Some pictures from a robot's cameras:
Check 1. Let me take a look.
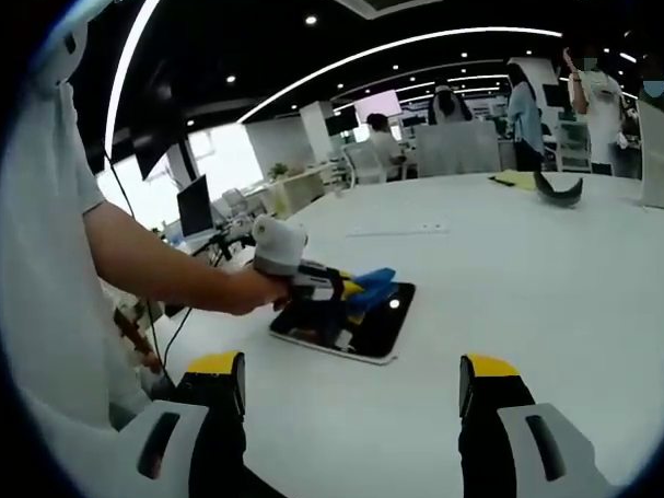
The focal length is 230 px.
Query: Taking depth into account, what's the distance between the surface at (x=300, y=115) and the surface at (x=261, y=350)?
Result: 704.9 cm
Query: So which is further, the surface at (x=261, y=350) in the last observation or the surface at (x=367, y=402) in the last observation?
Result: the surface at (x=261, y=350) in the last observation
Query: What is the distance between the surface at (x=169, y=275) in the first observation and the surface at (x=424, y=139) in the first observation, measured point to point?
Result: 123.2 cm
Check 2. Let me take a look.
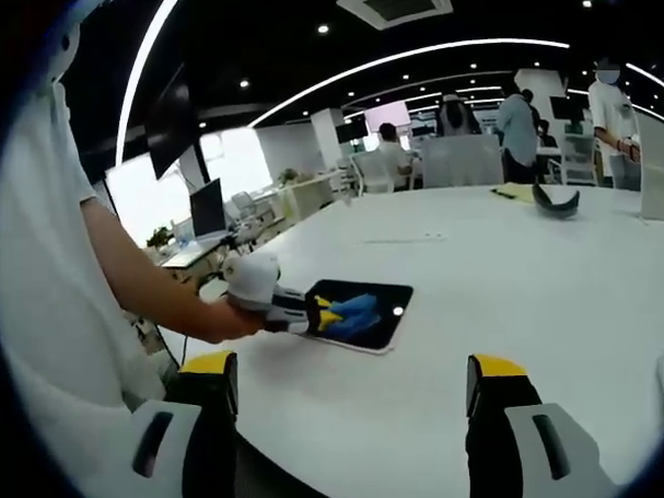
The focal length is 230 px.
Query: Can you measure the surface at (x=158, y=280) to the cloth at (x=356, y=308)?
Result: 30.0 cm
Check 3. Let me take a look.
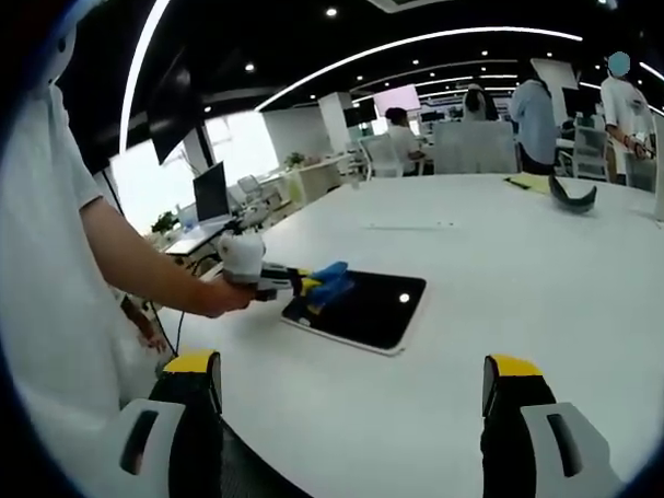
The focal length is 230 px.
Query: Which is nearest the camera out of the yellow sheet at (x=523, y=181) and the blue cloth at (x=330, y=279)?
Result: the blue cloth
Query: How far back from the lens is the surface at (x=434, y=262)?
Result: 41.6 cm
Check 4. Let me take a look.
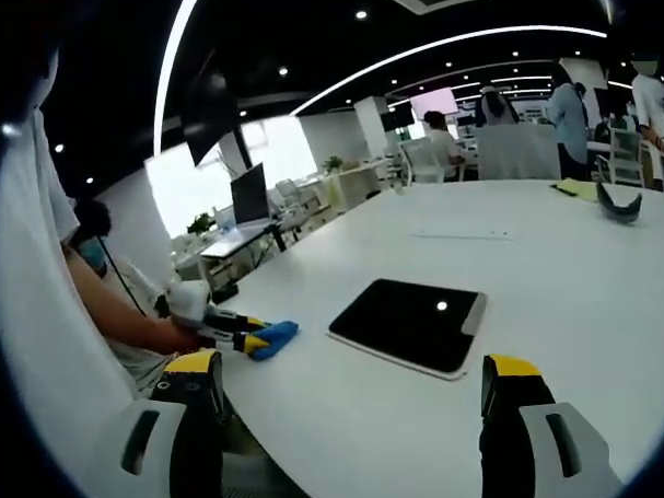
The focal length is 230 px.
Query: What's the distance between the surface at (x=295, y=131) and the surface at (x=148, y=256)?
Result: 425.7 cm
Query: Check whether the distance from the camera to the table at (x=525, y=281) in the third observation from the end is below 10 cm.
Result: no
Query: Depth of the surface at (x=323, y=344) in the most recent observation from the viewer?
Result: 35.1 cm
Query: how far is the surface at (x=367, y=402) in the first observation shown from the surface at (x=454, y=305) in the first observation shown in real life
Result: 18.5 cm
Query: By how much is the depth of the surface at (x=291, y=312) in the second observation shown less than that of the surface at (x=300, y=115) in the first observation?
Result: 566.2 cm
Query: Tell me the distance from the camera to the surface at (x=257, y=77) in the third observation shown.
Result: 334.5 cm
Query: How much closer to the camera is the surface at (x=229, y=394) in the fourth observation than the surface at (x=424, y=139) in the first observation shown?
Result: 75.5 cm
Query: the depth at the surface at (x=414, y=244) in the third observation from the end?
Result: 57.1 cm
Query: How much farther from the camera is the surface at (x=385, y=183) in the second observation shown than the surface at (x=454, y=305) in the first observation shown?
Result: 198.9 cm
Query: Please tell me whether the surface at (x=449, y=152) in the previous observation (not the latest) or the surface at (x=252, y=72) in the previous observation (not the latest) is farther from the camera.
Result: the surface at (x=252, y=72) in the previous observation (not the latest)
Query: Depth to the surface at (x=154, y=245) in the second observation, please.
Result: 254.7 cm
